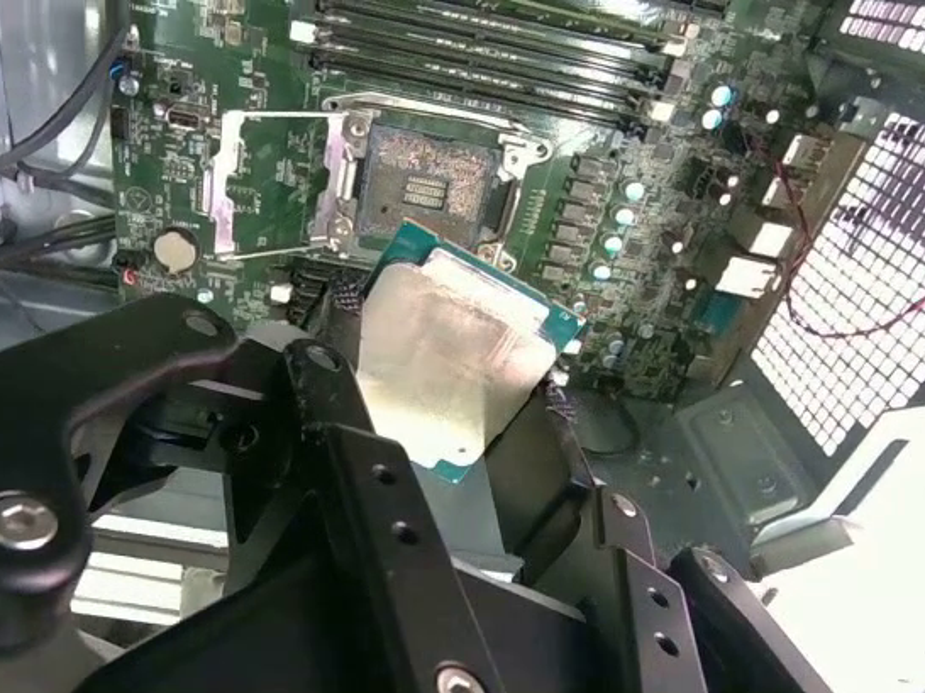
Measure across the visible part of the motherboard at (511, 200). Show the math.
Physical size ≈ 30.3 cm
Opposite edges: (117, 200), (786, 200)
Size in the image = 786 − 117 = 669 px
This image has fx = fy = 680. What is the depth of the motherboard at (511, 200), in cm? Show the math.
Depth = focal length × physical size ÷ size in the image = 680 × 30.3 ÷ 669 = 30.8 cm
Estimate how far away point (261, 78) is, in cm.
28.3
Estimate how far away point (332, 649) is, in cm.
6.9
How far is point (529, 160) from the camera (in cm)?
29.8
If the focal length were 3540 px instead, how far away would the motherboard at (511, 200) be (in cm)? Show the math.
Depth = focal length × physical size ÷ size in the image = 3540 × 30.3 ÷ 669 = 160.3 cm
